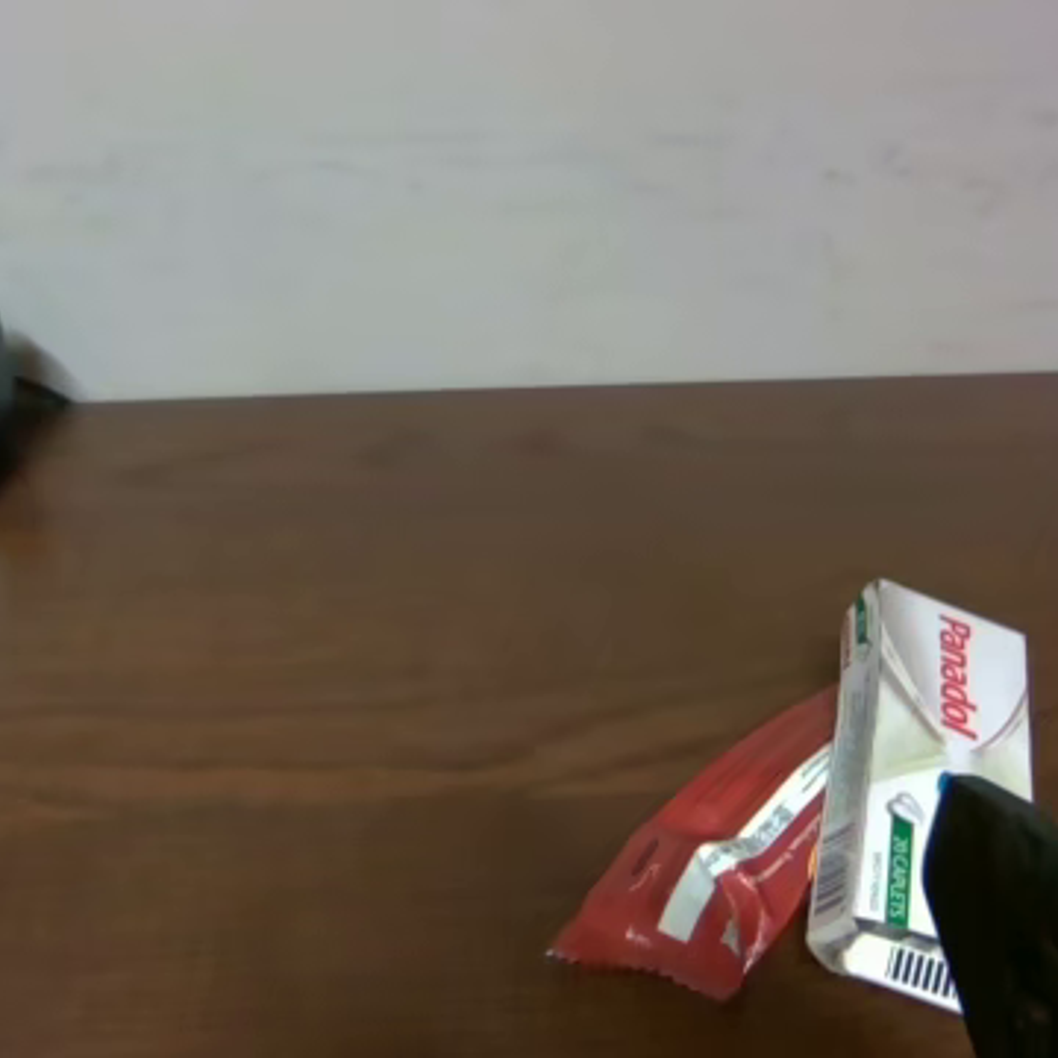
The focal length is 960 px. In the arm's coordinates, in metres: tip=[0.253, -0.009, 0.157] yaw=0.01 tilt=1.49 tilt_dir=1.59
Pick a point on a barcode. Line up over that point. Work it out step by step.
Barcode: at (921, 971)
Going straight down, the gripper lands: below the image
Offset right in the image ≈ 0.123 m
Offset up in the image ≈ 0.096 m
Image right, in the arm's axes = (cos(yaw), sin(yaw)) = (cos(0.01), sin(0.01)) = (1.000, 0.010)
Image up, in the arm's axes = (-sin(yaw), cos(yaw)) = (-0.010, 1.000)
Move = offset right × image right + offset up × image up = 0.123 × (1.000, 0.010) + 0.096 × (-0.010, 1.000) = (0.122, 0.097) m
New position = tip + move = (0.253, -0.009) + (0.122, 0.097) = (0.375, 0.088) m
Length of the move = √(0.122² + 0.097²) = 0.156 m
Lined up to begin with (within 0.02 m)? 0.156 ≥ 0.02, so no
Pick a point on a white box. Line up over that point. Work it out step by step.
White box: at (933, 662)
Going straight down, the gripper lands: below the image
Offset right in the image ≈ 0.154 m
Offset up in the image ≈ 0.179 m
Image right, in the arm's axes = (cos(yaw), sin(yaw)) = (cos(0.01), sin(0.01)) = (1.000, 0.010)
Image up, in the arm's axes = (-sin(yaw), cos(yaw)) = (-0.010, 1.000)
Move = offset right × image right + offset up × image up = 0.154 × (1.000, 0.010) + 0.179 × (-0.010, 1.000) = (0.152, 0.181) m
New position = tip + move = (0.253, -0.009) + (0.152, 0.181) = (0.405, 0.172) m
Length of the move = √(0.152² + 0.181²) = 0.236 m
Lined up to begin with (within 0.02 m)? 0.236 ≥ 0.02, so no
